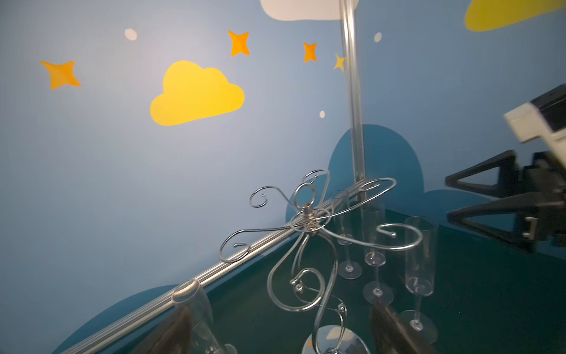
> depth from camera for pixel (151,322)
Answer in cm. Format: JSON
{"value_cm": 55.6}
> What is the true 3D distance from pixel (162,113) to pixel (484,250) in cm? Format: JSON
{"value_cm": 92.2}
> If you stretched a string from pixel (151,322) straight to pixel (57,330), how long would it be in cm? Format: JSON
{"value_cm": 19.6}
> Give the depth of pixel (344,263) relative to the camera. Answer in cm. Format: JSON
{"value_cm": 62.0}
> Tell me which of pixel (430,208) and pixel (162,113) is more distant from the lens. Format: JSON
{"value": "pixel (430,208)"}
> what is distance of pixel (57,330) to the camera
Answer in cm. Format: JSON
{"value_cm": 47.0}
> Tell me the distance between the camera and pixel (173,170). Answer in cm. Format: JSON
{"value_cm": 52.9}
